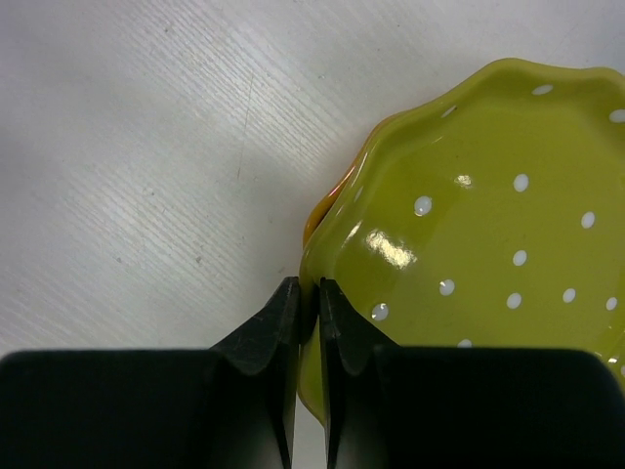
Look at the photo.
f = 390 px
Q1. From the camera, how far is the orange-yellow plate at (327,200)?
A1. 15.9 cm.

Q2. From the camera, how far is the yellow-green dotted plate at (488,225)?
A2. 16.7 cm.

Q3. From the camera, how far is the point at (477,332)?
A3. 17.7 cm.

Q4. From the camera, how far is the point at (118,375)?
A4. 3.3 cm.

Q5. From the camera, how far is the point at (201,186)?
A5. 17.6 cm.

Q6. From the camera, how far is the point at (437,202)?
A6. 16.1 cm.

